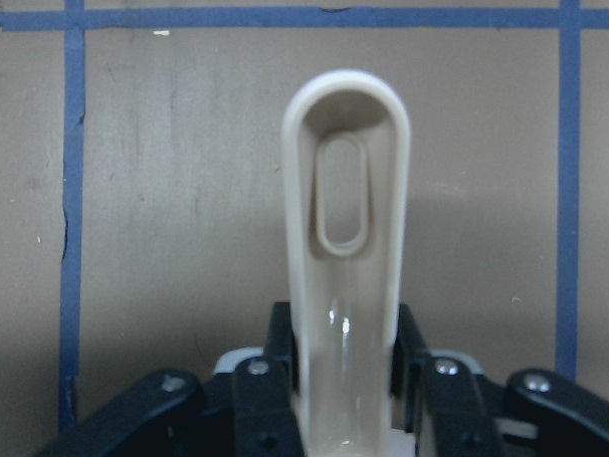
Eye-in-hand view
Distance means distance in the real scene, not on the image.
Operator: Can you measure point (456, 243) to point (581, 119)?
Robot: Approximately 3.2 inches
Operator: Quick one: depth of point (581, 119)?
Robot: Approximately 8.6 inches
Operator: What is the distance between the camera and point (176, 384)?
Robot: Approximately 4.0 inches
Operator: What's the distance between point (176, 384) and point (492, 190)?
Robot: Approximately 6.8 inches
Operator: How far apart, point to point, are point (276, 71) and point (190, 224)?
Robot: Approximately 3.3 inches
